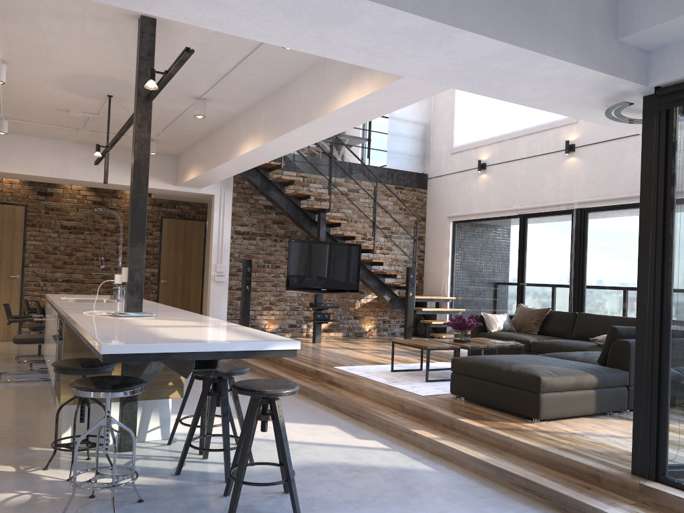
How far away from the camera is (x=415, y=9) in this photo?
7.73 ft

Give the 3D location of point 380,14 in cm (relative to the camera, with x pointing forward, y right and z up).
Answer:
(237, 15, 100)

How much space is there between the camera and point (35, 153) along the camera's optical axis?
773 centimetres

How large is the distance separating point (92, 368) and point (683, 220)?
3292mm

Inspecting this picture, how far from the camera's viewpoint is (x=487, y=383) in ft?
15.4

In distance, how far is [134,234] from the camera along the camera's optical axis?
3881 millimetres

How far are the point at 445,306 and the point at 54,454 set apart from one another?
760 centimetres

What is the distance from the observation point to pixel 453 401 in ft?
16.3

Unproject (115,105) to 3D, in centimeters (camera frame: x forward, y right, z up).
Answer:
(608, -233, 165)

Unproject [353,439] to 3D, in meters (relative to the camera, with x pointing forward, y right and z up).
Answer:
(4.40, 0.08, -1.29)

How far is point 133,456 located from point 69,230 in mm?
7478

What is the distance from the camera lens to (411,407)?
189 inches

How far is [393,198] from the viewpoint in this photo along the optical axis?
10463mm

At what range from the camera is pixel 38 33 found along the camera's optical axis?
429cm

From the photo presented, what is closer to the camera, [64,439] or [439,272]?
[64,439]

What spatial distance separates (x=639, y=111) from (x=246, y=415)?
113 inches

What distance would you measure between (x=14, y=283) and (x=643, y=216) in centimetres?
897

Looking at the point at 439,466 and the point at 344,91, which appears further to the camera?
the point at 344,91

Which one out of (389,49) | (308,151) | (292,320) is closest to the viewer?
(389,49)

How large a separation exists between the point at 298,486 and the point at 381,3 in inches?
100.0

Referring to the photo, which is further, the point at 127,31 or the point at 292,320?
the point at 292,320

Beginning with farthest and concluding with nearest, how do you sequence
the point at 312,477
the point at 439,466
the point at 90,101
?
1. the point at 90,101
2. the point at 439,466
3. the point at 312,477

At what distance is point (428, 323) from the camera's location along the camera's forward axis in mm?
9764
